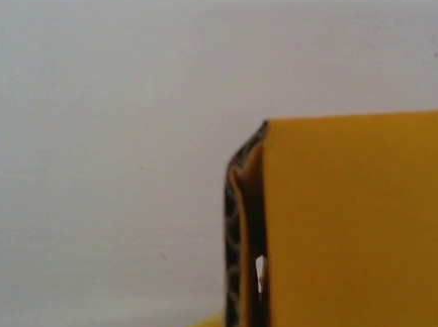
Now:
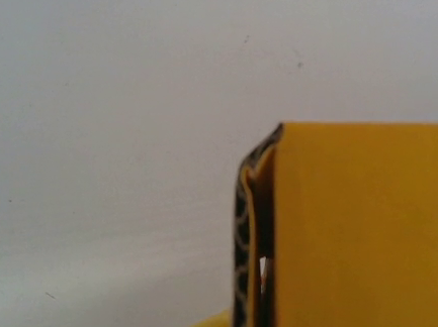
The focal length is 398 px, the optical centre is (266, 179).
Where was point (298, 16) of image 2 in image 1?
out of view
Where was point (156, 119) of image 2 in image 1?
[276, 104]
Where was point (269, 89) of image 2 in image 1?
[398, 79]
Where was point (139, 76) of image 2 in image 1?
[264, 64]
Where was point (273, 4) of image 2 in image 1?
out of view
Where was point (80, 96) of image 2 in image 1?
[210, 81]
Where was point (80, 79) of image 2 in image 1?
[211, 66]
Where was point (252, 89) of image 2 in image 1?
[379, 79]
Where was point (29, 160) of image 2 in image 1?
[161, 135]
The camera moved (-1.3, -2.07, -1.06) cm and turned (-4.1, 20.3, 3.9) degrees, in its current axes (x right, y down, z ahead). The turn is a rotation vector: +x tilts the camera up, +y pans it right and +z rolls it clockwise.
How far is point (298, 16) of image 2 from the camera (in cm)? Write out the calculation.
Match in image 1: out of view, so can't triangulate
Depth by eye ≈ 26.9 cm
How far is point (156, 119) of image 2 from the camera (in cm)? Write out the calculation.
Match in image 1: (276, 104)
Lens distortion: small
Without the rotation = (276, 104) rotated by (4.1, -20.3, -3.9) degrees = (122, 73)
Shift in y = 73 - 119 = -46 px
Pixels from centre = 73 - 179 = -106 px
Depth = (focal length * move down - pixels from centre * move ahead) / shift = (398 * (-2.07) - (-106) * (-1.06)) / (-46) = (-823.86 - 112.36) / (-46) = -936.22 / (-46) = 20.4 cm
